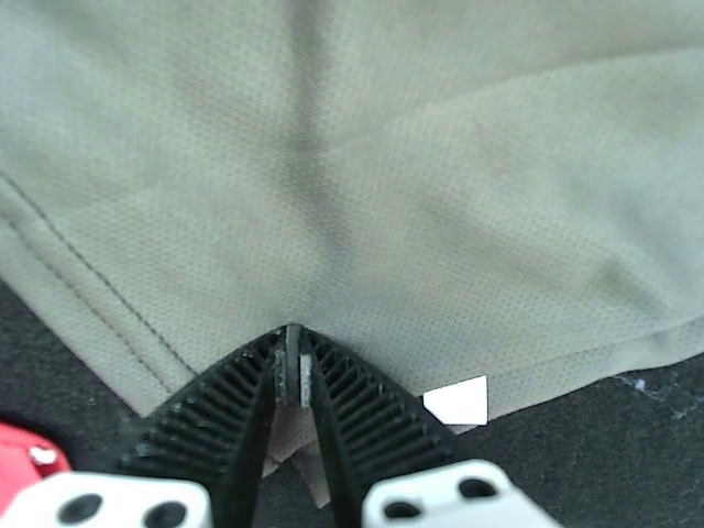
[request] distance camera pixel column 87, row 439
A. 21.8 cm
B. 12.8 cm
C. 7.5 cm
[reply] B. 12.8 cm
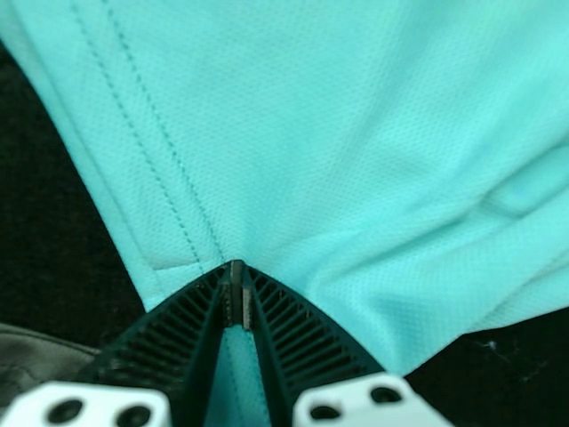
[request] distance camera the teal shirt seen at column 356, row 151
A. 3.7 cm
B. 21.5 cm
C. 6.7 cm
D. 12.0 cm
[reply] D. 12.0 cm
